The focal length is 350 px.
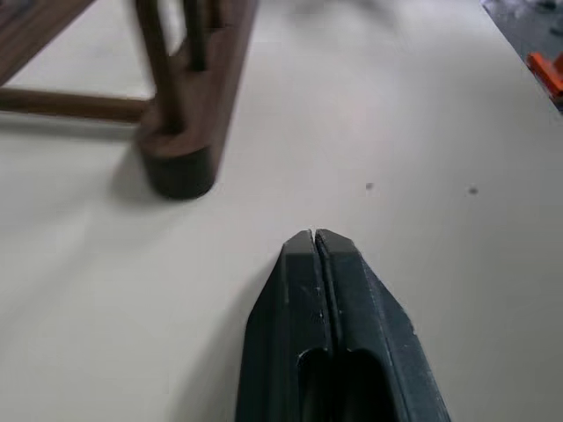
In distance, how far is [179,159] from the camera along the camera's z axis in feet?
0.337

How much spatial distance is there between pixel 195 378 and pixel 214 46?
0.403 feet

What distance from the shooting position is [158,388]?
0.256ft

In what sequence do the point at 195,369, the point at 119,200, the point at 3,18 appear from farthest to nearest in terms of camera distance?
the point at 3,18 > the point at 119,200 > the point at 195,369

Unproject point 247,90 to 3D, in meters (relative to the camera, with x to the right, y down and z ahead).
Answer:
(-0.015, -0.055, 0.156)

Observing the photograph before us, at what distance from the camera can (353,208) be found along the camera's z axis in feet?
0.377

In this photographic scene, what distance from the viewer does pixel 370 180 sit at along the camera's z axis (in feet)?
0.407

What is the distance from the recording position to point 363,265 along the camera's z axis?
2.92 inches

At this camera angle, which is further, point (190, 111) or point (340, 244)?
point (190, 111)

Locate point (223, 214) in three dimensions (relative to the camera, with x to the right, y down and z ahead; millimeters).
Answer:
(-18, 1, 110)

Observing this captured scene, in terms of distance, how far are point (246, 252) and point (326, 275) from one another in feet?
0.116

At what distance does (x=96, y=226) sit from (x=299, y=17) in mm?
172

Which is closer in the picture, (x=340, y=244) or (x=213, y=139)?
(x=340, y=244)

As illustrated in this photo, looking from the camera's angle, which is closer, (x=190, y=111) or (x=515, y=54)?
(x=190, y=111)

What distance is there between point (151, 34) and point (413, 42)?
0.163 m

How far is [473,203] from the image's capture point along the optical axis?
11.9 centimetres

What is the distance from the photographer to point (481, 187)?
125 millimetres

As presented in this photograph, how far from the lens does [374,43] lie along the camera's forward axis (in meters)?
0.192

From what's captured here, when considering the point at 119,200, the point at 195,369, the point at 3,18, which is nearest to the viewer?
the point at 195,369

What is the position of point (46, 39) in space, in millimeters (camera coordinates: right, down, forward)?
(-118, -87, 172)

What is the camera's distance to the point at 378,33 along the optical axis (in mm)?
199

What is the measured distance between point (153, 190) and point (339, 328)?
0.080 metres
